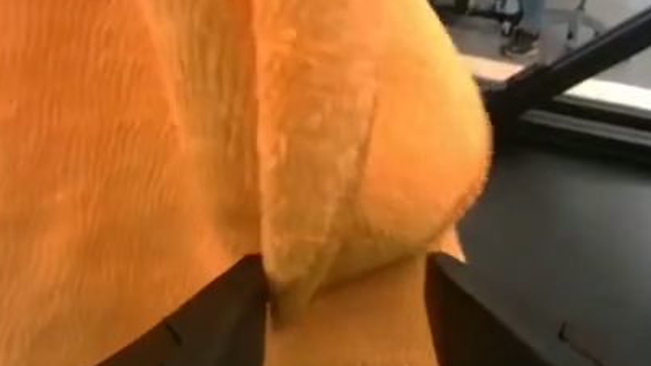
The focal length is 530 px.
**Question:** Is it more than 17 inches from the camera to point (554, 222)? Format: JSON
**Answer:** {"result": false}

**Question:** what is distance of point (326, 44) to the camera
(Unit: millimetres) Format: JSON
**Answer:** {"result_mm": 87}

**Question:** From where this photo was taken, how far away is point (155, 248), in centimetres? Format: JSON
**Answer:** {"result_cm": 11.3}

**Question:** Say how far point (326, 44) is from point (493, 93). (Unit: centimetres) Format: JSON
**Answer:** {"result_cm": 38.2}

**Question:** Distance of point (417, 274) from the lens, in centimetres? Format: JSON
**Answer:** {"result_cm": 11.1}

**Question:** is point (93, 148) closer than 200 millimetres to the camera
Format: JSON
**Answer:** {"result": true}

